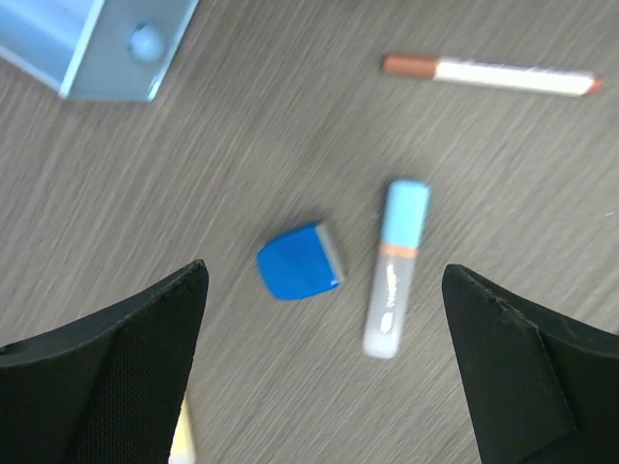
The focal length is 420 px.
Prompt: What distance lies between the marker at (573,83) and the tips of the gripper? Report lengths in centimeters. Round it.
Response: 19 cm

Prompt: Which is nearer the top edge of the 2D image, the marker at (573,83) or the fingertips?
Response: the marker at (573,83)

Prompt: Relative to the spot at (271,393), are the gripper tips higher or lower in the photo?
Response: higher

